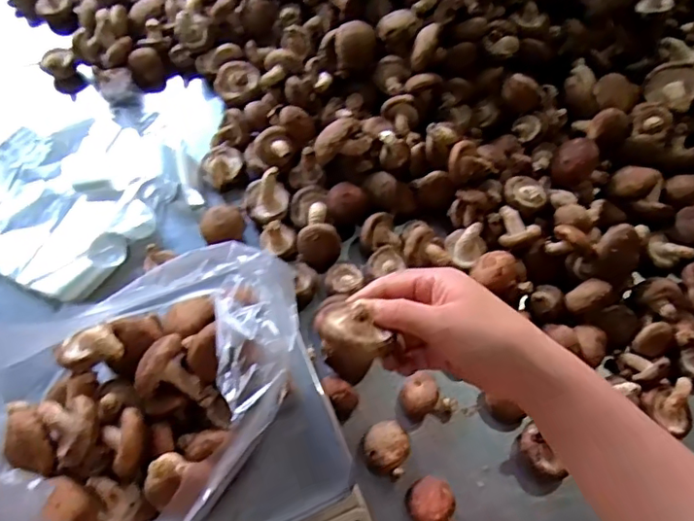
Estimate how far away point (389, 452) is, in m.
0.511
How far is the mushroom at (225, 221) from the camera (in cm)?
63.1
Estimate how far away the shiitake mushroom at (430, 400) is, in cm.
54.3
